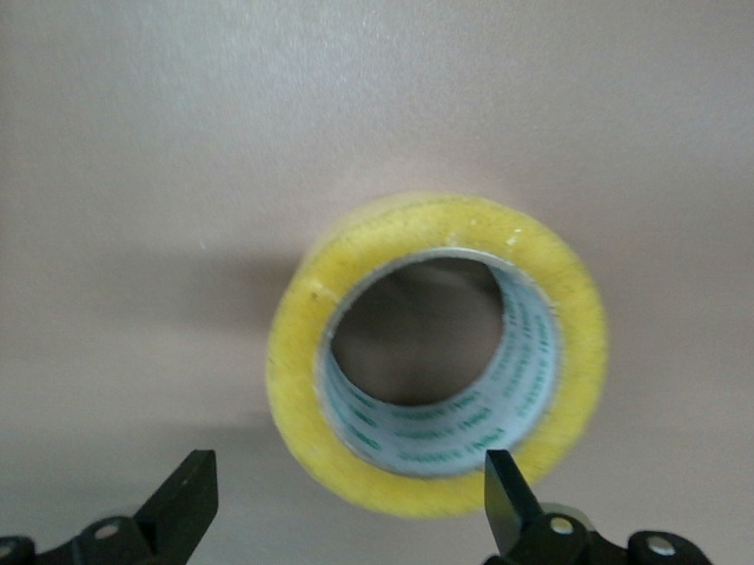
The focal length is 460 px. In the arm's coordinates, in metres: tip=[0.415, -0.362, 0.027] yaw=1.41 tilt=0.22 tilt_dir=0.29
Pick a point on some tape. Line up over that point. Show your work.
Tape: at (407, 462)
Going straight down, the gripper lands at: (352, 460)
Error right in the image ≈ 0.018 m
Error up in the image ≈ 0.006 m
Image right, in the arm's axes = (cos(yaw), sin(yaw)) = (cos(1.41), sin(1.41)) = (0.160, 0.987)
Image up, in the arm's axes = (-sin(yaw), cos(yaw)) = (-0.987, 0.160)
Move = error right × image right + error up × image up = 0.018 × (0.160, 0.987) + 0.006 × (-0.987, 0.160) = (-0.003, 0.019) m
Goal = tip + move = (0.415, -0.362) + (-0.003, 0.019) = (0.412, -0.343) m
Length of the move = √((-0.003)² + 0.019²) = 0.019 m
Already lined up (within 0.02 m)? 0.019 < 0.02, so yes
